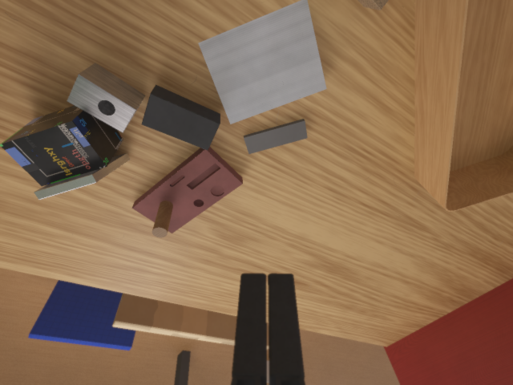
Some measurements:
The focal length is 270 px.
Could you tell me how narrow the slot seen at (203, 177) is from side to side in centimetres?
1.3 centimetres
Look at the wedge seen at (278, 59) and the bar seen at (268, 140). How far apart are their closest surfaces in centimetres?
3.3 centimetres
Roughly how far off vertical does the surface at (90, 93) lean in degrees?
90°
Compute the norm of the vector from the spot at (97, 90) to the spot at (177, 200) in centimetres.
19.7 centimetres
